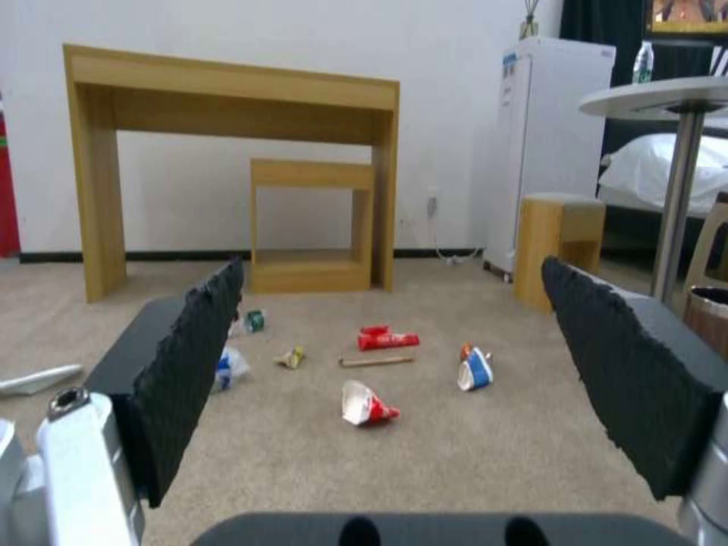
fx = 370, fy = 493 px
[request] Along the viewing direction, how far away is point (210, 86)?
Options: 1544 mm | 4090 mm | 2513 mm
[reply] 1544 mm
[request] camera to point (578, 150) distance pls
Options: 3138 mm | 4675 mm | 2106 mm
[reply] 2106 mm
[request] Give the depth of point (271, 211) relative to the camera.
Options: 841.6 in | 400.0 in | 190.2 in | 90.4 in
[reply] 90.4 in
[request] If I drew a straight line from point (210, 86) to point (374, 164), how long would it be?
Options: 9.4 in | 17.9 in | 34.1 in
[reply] 34.1 in
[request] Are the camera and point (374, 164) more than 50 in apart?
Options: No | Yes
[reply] Yes
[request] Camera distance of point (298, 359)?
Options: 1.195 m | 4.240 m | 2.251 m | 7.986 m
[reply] 1.195 m
